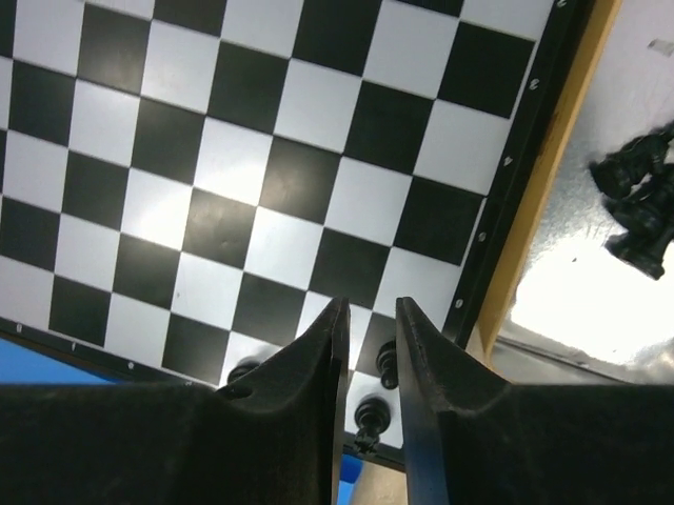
Could you work out how far sideways the hand needs to shift to line up with the board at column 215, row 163?
The sideways correction needed to align the end effector with the board is 0.070 m to the left.
Is the board beyond where the jaws end up after a 0.05 m advance along their pointing direction?
Yes.
